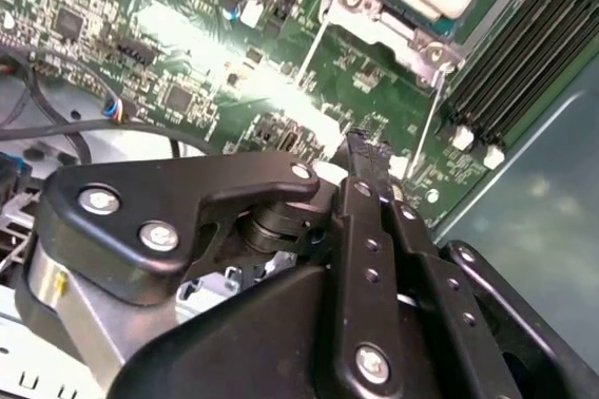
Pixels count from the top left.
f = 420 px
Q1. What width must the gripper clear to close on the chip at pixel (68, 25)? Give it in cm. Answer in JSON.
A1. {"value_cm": 1.2}

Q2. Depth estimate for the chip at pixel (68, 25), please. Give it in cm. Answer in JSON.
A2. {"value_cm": 19.5}

